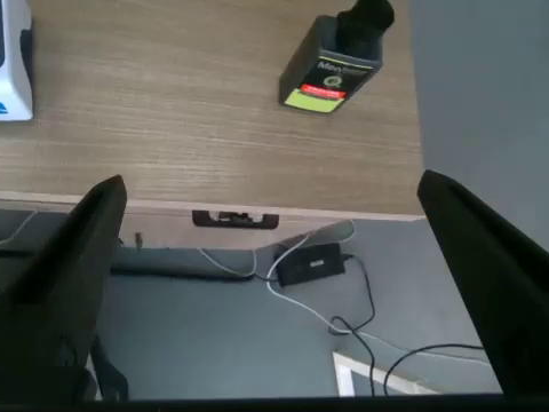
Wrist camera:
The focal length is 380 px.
Operator: Report the point-to-point distance between the spot at pixel column 363, row 330 and the spot at pixel column 302, row 28. I need it in millimetres. Number only.
Robot: 977
Operator: Quick one: depth of the spot at pixel column 363, row 330 in millimetres? Number only.
Robot: 1173
Operator: quick q: the spot at pixel column 257, row 294 farther from cam than the spot at pixel column 178, row 69? Return a boolean.
Robot: True
Operator: Figure out whether the spot at pixel column 302, row 28 or the spot at pixel column 108, row 40 is nearer the camera.
Robot: spot at pixel column 108, row 40
Operator: Tell me which of the spot at pixel column 243, row 299 and the spot at pixel column 495, row 148 sits nearer to the lens.
Robot: spot at pixel column 243, row 299
Operator: Please determine how far apart the spot at pixel column 243, row 299 and the spot at pixel column 178, row 69 are. I need it in millimetres. Number only.
Robot: 810
